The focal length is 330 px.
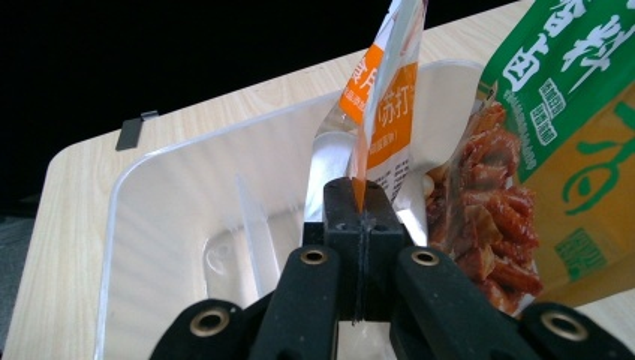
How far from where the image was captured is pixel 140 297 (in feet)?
0.55

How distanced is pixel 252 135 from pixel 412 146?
13.2cm

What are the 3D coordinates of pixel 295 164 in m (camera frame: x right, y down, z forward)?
(-0.015, -0.012, 0.235)

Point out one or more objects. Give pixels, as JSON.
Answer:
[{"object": "orange-and-white snack packet", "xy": [382, 113]}]

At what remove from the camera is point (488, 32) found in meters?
0.38

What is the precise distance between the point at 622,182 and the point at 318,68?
324 millimetres

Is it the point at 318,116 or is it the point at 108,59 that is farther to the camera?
the point at 108,59

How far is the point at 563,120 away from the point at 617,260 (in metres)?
0.06

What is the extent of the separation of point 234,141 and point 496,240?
0.506 feet

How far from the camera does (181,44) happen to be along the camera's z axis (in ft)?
2.21

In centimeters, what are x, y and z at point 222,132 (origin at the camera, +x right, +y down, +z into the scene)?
(-5.8, -3.0, 19.9)

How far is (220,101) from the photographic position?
366mm

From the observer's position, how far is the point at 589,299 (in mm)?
96

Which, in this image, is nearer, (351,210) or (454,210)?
(351,210)

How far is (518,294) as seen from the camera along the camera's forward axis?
125 millimetres

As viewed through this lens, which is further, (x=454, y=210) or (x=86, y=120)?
(x=86, y=120)

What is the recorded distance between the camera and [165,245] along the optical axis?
21.1 centimetres

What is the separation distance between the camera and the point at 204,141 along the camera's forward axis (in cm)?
19.9
